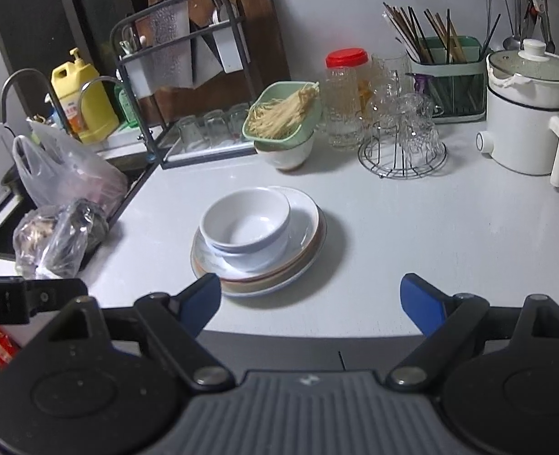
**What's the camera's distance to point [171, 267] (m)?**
0.535 metres

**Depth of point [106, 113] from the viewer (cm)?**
100.6 centimetres

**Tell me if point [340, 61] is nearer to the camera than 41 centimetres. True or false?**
False

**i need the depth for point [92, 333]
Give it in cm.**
7.0 centimetres

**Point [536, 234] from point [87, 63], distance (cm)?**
131.7 centimetres

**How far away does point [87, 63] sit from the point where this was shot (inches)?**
36.8 inches

